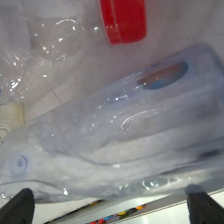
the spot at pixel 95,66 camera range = 11.1 cm
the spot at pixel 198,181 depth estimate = 9.6 cm
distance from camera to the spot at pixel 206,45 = 8.5 cm
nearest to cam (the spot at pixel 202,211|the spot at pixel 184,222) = the spot at pixel 202,211
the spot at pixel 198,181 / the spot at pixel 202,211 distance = 1.6 cm
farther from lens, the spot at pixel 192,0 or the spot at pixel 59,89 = the spot at pixel 59,89
